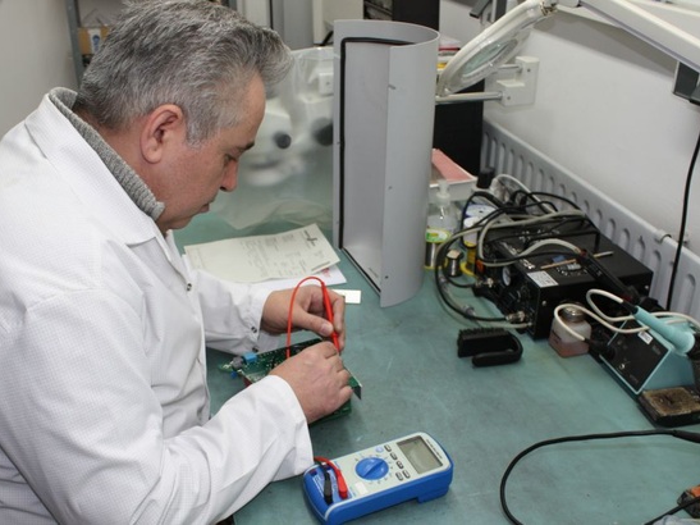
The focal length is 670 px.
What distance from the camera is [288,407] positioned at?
2.83ft

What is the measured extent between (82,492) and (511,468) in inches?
20.6

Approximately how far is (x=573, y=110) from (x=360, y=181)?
1.77 feet

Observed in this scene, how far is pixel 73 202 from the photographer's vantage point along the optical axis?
2.45ft

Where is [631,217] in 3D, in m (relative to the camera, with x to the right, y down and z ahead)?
(0.53, -0.09, 1.29)

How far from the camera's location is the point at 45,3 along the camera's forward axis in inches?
127

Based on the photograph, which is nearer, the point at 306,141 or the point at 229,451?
the point at 229,451

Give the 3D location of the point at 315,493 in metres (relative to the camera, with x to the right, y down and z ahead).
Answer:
(-0.04, 0.28, 0.80)

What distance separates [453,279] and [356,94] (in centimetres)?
41

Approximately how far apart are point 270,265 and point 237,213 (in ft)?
0.63

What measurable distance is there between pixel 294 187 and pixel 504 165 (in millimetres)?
577

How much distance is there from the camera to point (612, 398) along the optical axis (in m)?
1.03

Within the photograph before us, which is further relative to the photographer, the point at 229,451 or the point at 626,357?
the point at 626,357

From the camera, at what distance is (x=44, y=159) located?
78 centimetres

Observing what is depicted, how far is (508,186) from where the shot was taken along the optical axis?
1.60 m

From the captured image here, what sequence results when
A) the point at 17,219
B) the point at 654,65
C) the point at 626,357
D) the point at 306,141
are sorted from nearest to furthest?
the point at 17,219 < the point at 626,357 < the point at 654,65 < the point at 306,141

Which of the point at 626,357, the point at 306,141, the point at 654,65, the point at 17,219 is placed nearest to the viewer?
the point at 17,219

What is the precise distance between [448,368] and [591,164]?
66 centimetres

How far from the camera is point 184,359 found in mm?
888

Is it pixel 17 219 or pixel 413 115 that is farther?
pixel 413 115

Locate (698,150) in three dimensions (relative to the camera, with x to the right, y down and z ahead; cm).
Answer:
(58, -19, 115)

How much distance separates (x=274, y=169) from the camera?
1491 millimetres

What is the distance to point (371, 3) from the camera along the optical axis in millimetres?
1941
